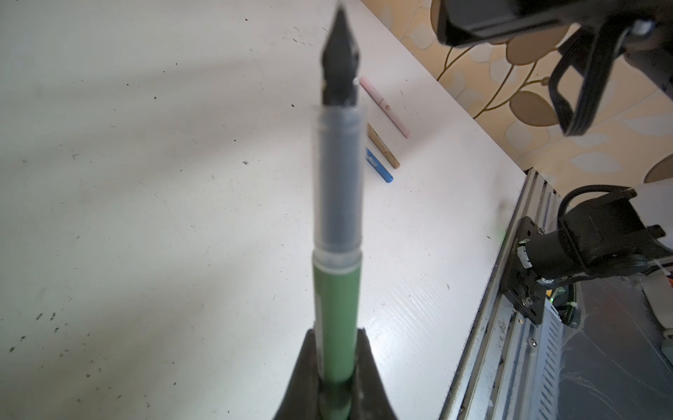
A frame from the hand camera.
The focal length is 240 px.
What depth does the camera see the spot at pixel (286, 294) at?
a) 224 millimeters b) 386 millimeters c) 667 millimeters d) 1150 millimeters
a)
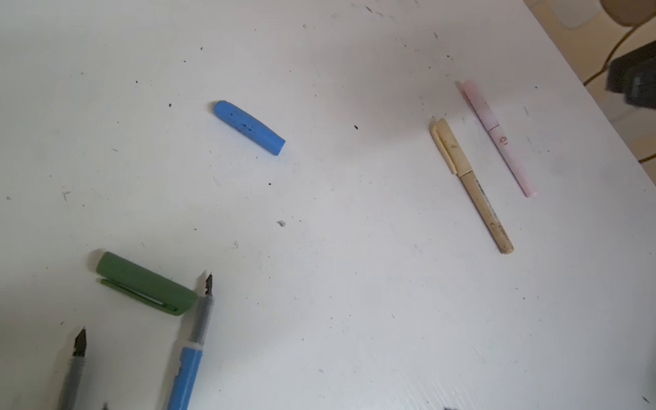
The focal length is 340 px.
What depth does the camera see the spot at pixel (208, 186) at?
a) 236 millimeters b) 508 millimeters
a)
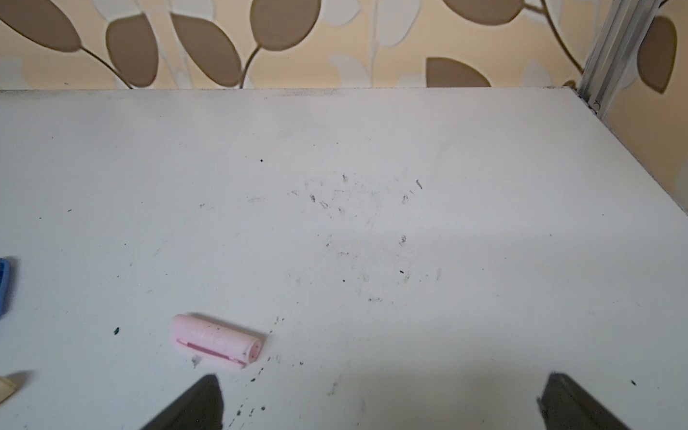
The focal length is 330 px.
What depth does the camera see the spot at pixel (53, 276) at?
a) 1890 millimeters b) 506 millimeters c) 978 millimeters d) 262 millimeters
d)
